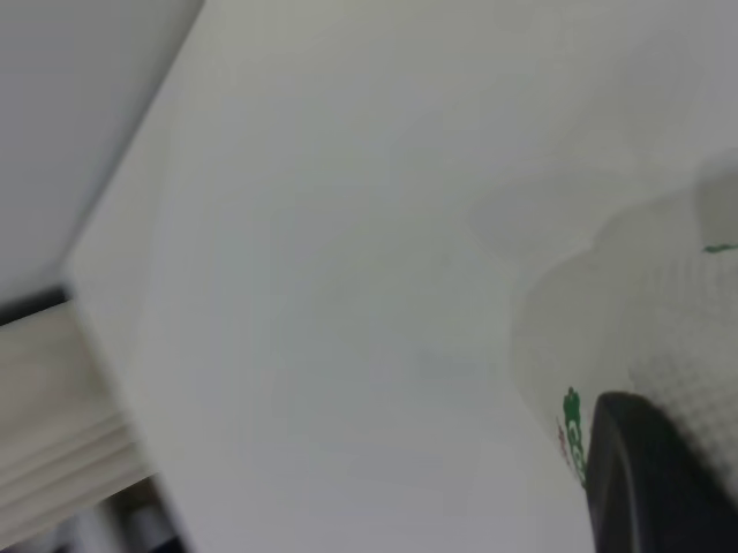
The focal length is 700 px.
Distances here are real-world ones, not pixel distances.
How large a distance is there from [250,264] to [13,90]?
183mm

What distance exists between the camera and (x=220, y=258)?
46.3 cm

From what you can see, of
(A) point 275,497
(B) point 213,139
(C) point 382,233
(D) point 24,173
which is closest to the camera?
(C) point 382,233

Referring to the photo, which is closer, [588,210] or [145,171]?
[588,210]

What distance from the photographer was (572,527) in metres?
0.325

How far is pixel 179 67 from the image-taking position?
0.430m

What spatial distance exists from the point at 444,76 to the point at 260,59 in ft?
0.407

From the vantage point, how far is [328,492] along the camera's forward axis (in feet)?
1.505

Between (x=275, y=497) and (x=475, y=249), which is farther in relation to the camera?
(x=275, y=497)

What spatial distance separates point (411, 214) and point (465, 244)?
33 millimetres

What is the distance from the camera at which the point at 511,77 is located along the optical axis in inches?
10.71

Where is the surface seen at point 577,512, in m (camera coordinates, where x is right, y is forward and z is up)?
(0.089, 0.318, -0.102)

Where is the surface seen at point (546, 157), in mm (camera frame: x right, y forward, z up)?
(65, 273, 49)

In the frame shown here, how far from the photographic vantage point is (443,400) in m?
0.357

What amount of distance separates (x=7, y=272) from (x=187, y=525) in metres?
0.327

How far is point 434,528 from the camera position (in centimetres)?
39.4

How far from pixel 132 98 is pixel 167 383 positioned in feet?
0.736

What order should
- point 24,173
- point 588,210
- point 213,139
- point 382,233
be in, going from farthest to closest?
point 24,173
point 213,139
point 382,233
point 588,210

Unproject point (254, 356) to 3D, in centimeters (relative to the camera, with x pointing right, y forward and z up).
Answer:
(-8.2, 47.2, -4.8)

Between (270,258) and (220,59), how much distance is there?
0.381ft

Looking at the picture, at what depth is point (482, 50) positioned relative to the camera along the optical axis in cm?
27.7

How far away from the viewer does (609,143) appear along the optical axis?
253 millimetres

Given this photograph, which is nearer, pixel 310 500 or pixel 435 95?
pixel 435 95
